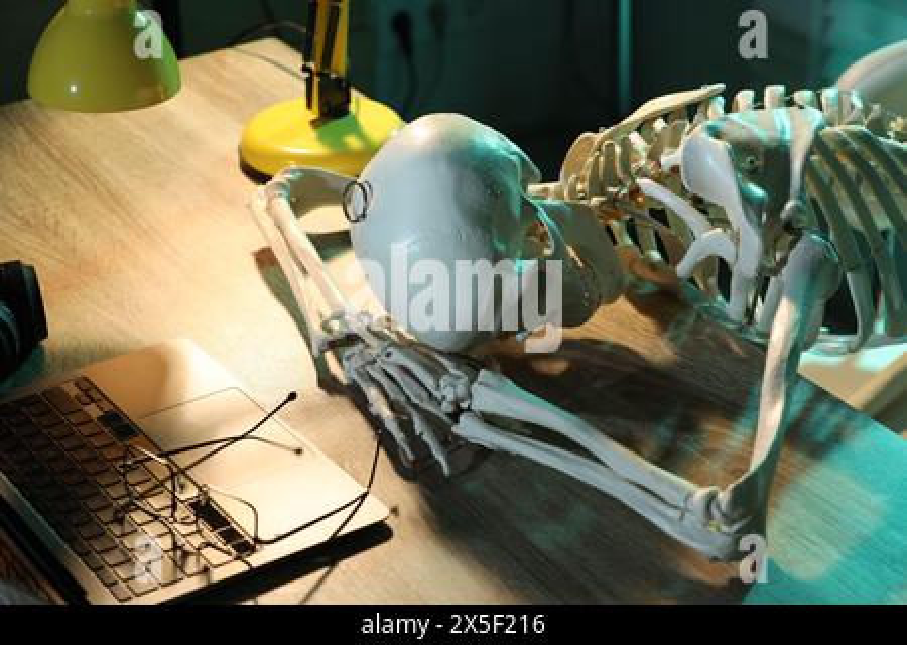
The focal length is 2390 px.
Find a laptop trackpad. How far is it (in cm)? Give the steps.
Position in the image: (252, 462)
Edge pixels: (160, 412), (335, 506)
Size in pixels = √((335 - 160)² + (506 - 412)²) = 199 px
True size ≈ 14.2 cm
Distance from the camera = focal length · true size / size in pixels = 2390 · 14.2 / 199 = 170.5 cm
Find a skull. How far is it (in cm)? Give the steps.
Position in the image: (474, 238)
Edge pixels: (361, 178), (597, 305)
Size in pixels = √((597 - 361)² + (305 - 178)²) = 268 px
True size ≈ 19.3 cm
Distance from the camera = focal length · true size / size in pixels = 2390 · 19.3 / 268 = 172.1 cm
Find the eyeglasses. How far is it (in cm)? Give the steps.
Position in the image: (208, 500)
Edge pixels: (125, 488), (363, 502)
Size in pixels = √((363 - 125)² + (502 - 488)²) = 238 px
True size ≈ 16.7 cm
Distance from the camera = focal length · true size / size in pixels = 2390 · 16.7 / 238 = 167.7 cm
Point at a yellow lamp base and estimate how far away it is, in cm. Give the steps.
Position in the image: (319, 142)
Edge pixels: (240, 146), (402, 123)
Size in pixels = √((402 - 240)² + (146 - 123)²) = 164 px
True size ≈ 14.6 cm
Distance from the camera = focal length · true size / size in pixels = 2390 · 14.6 / 164 = 212.8 cm
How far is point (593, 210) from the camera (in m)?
1.847
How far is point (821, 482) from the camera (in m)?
1.705
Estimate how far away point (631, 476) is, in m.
1.617
